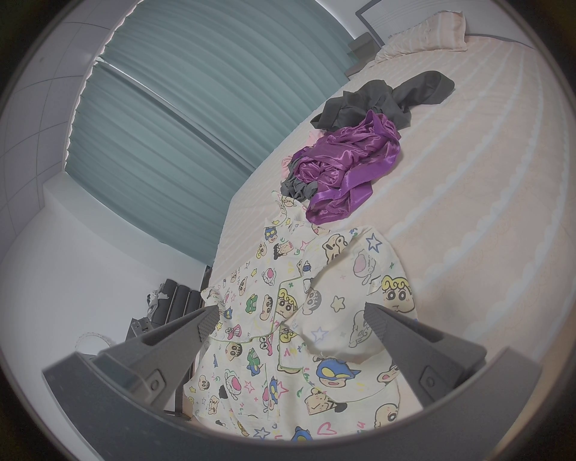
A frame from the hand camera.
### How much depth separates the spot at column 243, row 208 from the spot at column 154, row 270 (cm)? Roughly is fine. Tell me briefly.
Just about 71 centimeters.

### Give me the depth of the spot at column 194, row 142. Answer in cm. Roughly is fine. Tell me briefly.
Somewhere near 126 centimeters.

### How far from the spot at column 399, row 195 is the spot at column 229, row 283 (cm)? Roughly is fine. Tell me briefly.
Somewhere around 51 centimeters.

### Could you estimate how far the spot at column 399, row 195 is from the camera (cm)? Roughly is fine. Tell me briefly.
Maybe 21 centimeters.

